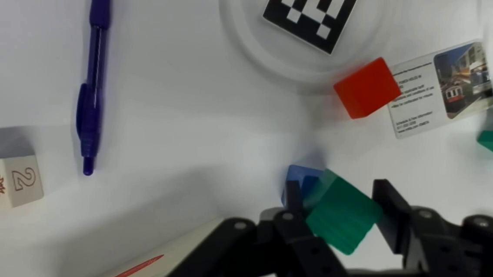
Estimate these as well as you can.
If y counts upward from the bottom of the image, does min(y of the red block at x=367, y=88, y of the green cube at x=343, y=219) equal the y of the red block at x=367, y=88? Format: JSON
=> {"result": "no"}
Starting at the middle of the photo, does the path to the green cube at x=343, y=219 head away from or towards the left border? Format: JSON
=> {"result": "away from"}
